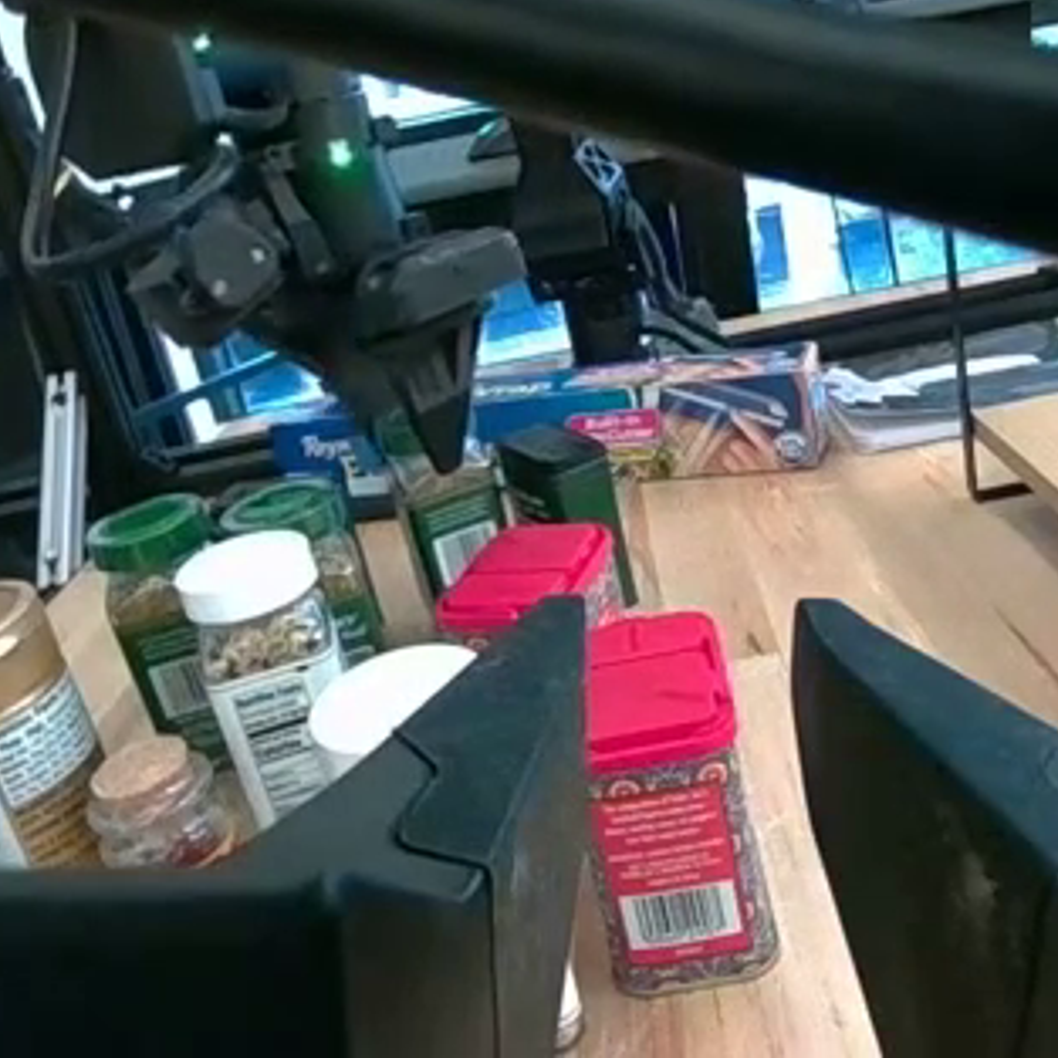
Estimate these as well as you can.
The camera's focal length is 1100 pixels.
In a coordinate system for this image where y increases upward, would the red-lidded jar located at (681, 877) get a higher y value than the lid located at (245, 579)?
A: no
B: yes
A
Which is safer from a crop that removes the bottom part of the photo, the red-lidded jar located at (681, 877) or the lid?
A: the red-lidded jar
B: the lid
B
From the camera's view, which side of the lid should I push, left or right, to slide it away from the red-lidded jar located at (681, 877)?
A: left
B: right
B
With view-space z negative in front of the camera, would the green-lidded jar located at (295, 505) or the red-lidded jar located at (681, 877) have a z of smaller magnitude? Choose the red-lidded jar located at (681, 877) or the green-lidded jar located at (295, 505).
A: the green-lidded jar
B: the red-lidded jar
B
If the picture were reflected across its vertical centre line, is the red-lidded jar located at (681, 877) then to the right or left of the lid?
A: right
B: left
B
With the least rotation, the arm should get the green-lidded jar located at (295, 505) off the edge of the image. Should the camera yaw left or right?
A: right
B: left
A
